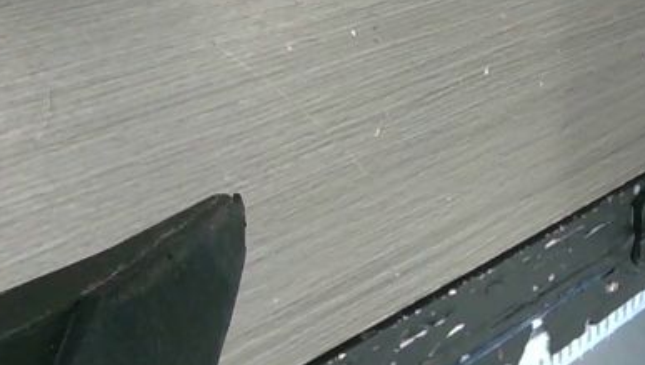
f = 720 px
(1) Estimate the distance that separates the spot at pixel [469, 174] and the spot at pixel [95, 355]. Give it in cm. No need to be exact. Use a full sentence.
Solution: The 3D distance between the spot at pixel [469, 174] and the spot at pixel [95, 355] comes to 35 centimeters.
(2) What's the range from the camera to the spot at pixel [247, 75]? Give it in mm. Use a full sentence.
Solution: Along the camera's viewing axis, the spot at pixel [247, 75] is 332 millimeters out.
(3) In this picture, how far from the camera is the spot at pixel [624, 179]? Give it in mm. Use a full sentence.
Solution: Measured from the camera, the spot at pixel [624, 179] is 511 millimeters away.
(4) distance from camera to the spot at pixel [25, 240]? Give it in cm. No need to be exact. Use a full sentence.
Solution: Relative to the camera, the spot at pixel [25, 240] sits at a depth of 31 centimeters.
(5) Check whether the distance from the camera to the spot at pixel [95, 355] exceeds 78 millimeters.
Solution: yes
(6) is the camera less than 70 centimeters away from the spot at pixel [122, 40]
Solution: yes
